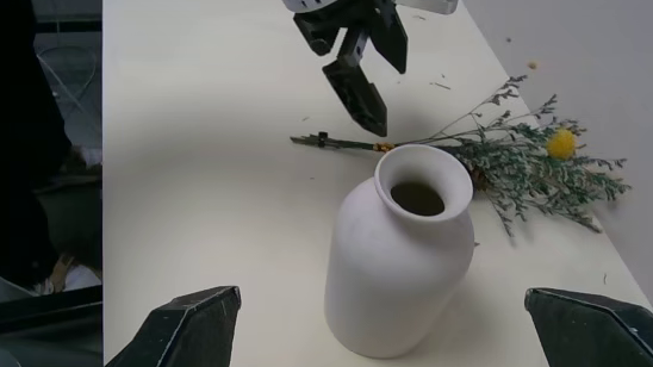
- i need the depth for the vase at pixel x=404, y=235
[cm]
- 22.9 centimeters
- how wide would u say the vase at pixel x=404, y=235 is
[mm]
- 74 millimeters
